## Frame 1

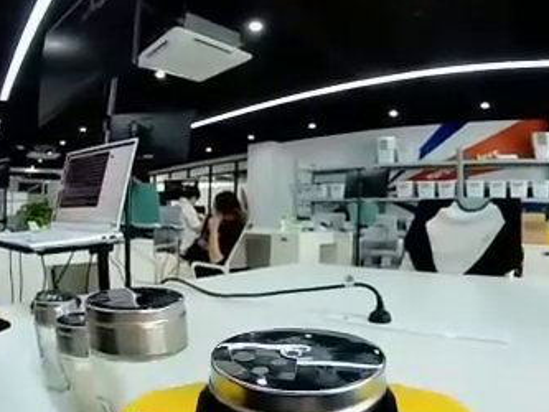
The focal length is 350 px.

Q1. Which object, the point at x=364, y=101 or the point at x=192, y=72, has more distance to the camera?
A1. the point at x=364, y=101

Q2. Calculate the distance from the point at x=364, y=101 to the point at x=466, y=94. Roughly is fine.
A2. 1.6 meters

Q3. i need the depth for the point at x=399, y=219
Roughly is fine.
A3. 5.0 meters

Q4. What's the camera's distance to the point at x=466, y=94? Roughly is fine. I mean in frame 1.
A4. 4.5 meters

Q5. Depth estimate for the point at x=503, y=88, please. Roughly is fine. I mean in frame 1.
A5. 4.0 meters

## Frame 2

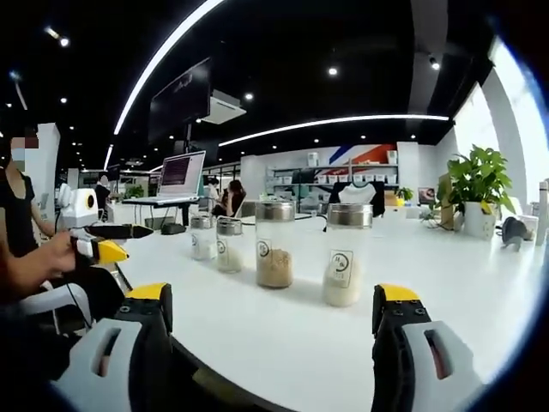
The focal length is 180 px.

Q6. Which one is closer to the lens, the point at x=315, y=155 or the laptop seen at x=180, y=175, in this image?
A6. the laptop seen at x=180, y=175

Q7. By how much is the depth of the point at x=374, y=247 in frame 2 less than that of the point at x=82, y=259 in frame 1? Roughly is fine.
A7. 0.6 meters

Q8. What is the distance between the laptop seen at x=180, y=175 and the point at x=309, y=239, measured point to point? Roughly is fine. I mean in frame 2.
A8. 0.7 meters

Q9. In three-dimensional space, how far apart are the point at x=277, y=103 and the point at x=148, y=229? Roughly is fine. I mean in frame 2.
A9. 4.0 meters

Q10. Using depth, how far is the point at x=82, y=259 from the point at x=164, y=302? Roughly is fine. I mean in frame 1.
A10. 1.1 meters

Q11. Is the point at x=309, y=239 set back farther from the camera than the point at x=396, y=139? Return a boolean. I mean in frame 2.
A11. false

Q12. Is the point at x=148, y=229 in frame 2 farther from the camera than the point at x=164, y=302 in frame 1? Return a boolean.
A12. true

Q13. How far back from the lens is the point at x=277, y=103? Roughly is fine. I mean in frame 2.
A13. 3.5 meters

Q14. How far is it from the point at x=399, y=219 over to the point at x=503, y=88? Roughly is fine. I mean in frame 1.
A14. 2.6 meters

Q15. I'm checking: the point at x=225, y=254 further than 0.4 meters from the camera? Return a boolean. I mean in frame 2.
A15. false

